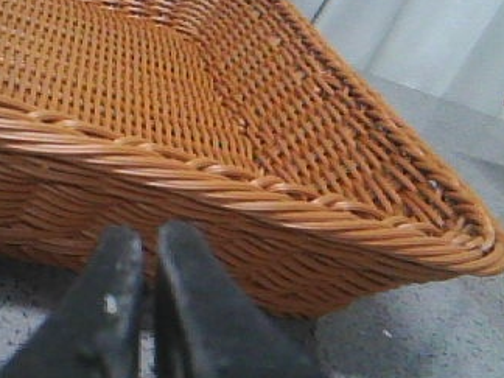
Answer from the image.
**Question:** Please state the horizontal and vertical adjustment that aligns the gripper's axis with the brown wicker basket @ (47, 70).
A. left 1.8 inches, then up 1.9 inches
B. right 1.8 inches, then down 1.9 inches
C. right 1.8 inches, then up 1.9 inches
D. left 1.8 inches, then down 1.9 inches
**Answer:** D

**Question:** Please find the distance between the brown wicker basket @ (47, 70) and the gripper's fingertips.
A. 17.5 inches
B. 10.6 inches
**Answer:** B

